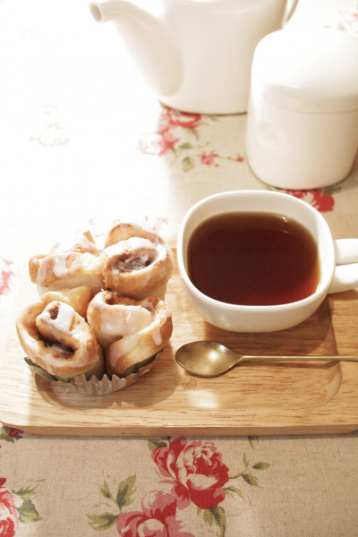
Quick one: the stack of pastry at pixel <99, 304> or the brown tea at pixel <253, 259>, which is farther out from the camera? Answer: brown tea
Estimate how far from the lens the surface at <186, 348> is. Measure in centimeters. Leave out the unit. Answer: 42.1
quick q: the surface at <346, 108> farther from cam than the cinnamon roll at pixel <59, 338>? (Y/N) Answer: Y
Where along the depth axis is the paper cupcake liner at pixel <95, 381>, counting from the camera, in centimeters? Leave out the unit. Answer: 39.7
